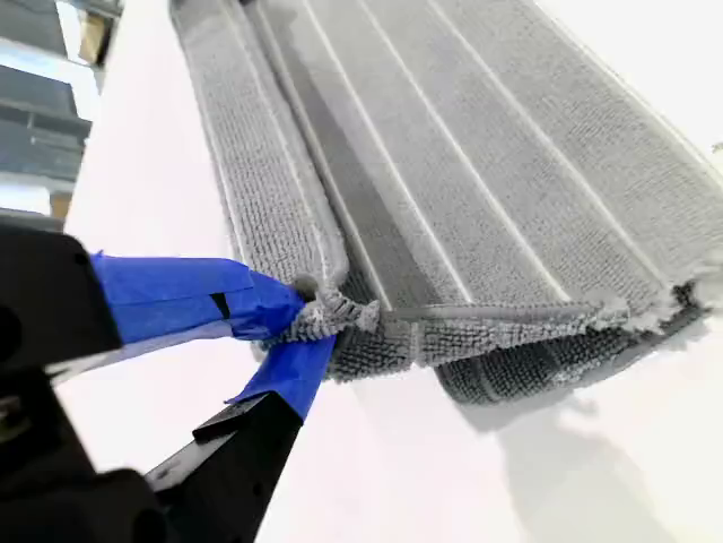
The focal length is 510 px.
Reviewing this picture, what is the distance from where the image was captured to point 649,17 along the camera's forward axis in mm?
168

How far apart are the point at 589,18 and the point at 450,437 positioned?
16.6 centimetres

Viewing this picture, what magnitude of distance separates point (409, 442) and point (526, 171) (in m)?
0.124

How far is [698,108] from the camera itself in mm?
155

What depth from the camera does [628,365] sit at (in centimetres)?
15.8

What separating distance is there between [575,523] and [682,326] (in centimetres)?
7.5

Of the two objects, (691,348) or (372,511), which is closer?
(691,348)

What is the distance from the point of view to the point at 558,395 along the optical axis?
0.175 meters

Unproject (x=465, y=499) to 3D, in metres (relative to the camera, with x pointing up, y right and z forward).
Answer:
(-0.089, 0.039, 0.200)

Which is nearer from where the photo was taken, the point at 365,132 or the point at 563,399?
the point at 563,399

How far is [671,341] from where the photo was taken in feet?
0.486

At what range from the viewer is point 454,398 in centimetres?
20.4

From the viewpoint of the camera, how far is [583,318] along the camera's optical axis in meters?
0.143

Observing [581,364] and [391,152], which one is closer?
[581,364]

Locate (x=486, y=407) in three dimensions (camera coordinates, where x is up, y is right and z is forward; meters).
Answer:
(-0.052, 0.046, 0.195)

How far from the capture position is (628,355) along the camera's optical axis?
15.6 centimetres

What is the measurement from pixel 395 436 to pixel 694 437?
0.389 ft

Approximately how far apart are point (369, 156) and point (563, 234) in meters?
0.109

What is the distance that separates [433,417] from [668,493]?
0.089m

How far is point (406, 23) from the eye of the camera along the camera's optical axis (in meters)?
0.257

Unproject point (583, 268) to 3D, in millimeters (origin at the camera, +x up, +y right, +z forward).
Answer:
(1, 68, 159)
